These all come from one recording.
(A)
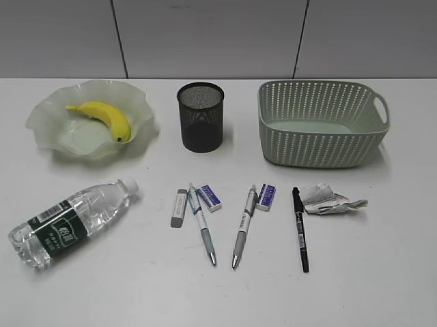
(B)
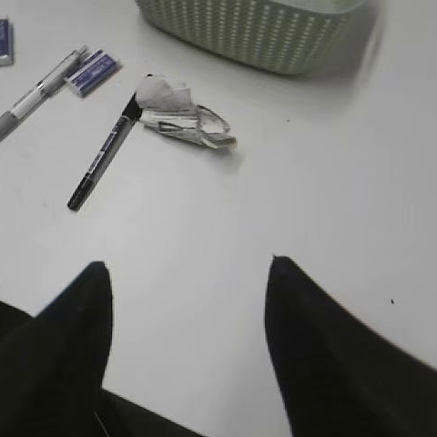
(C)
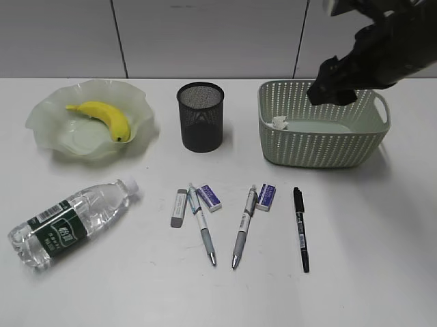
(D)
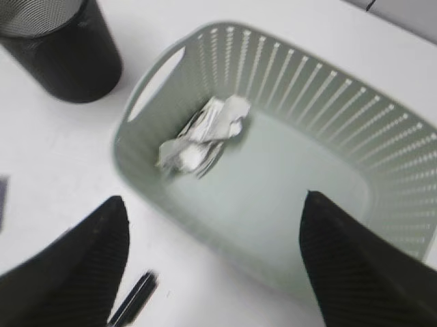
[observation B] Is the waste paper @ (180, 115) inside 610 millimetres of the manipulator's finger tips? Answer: Yes
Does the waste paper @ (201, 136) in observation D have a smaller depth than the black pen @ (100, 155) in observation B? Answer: Yes
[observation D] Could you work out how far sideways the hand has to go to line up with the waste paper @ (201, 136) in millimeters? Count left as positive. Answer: +9
